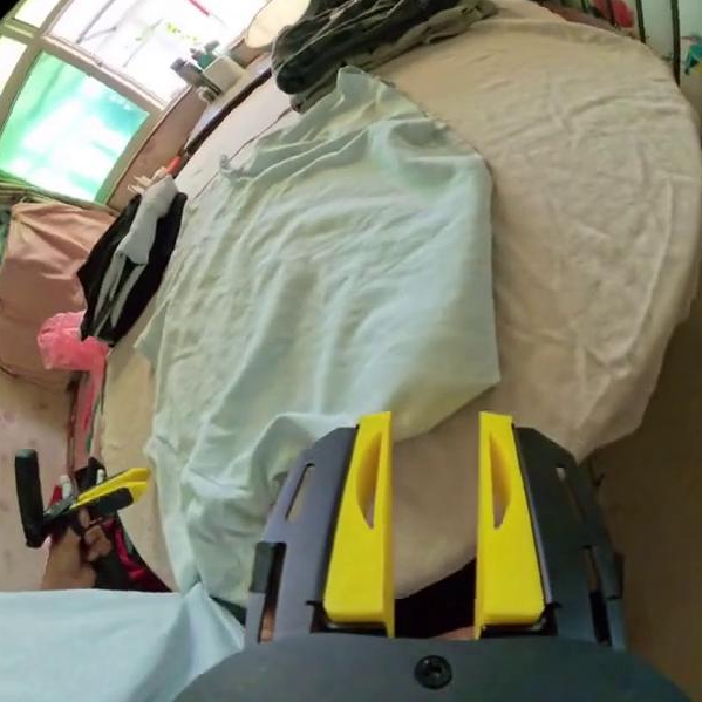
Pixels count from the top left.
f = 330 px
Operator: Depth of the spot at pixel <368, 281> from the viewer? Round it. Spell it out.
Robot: Eleven inches.
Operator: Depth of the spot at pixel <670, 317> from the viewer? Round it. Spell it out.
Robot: Six inches.
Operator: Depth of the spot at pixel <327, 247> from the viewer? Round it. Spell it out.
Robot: Fourteen inches.
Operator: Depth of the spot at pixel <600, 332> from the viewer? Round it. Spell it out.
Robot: Seven inches.
